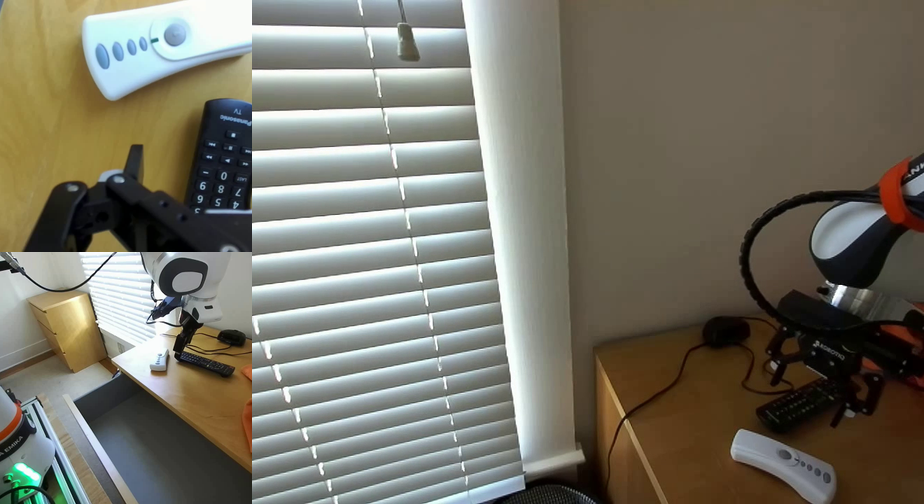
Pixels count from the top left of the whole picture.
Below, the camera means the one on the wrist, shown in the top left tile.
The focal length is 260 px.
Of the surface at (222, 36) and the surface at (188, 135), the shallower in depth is the surface at (222, 36).
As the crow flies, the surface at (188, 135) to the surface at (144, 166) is 1.8 inches.
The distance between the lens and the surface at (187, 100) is 8.4 inches.
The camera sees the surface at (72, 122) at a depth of 8.6 inches.
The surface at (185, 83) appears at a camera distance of 8.3 inches.
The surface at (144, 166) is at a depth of 8.6 inches.
